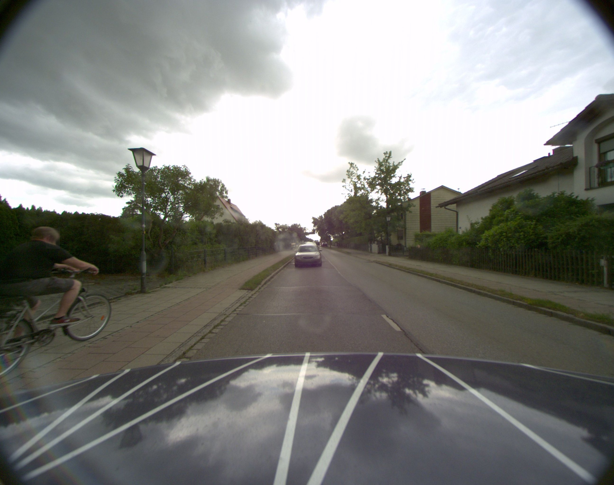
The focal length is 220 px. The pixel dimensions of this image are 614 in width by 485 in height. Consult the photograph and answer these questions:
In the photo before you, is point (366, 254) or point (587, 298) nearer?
point (587, 298)

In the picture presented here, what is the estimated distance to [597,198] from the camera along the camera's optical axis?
29.5ft

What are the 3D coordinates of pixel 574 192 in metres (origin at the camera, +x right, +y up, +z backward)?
(12.18, 2.40, -9.88)

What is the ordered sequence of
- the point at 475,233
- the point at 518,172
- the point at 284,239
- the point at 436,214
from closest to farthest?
the point at 475,233, the point at 518,172, the point at 436,214, the point at 284,239

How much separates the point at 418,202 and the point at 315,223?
42180 mm

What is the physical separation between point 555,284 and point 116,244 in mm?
15254

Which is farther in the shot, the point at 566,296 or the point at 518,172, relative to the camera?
the point at 518,172

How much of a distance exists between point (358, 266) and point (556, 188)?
1065 centimetres

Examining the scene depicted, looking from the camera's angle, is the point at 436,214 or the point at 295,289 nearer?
the point at 295,289

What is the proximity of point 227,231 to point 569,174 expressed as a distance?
19.4 m

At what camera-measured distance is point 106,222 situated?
9.54 metres

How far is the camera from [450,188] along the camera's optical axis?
2815 cm

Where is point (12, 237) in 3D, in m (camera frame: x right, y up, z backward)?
(-11.43, 0.29, -8.34)

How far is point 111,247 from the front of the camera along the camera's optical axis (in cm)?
936

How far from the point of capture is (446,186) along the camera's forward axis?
2815cm

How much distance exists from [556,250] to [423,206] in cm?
2314

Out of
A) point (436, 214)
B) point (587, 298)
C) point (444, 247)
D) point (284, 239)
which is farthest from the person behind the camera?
point (284, 239)

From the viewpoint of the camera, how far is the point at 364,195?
3078 cm

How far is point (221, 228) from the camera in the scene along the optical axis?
51.6 ft

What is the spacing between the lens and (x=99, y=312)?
3.46 metres

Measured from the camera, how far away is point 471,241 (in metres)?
11.1

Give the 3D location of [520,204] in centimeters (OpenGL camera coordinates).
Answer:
(974, 188, -991)

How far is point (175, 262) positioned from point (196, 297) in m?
3.78
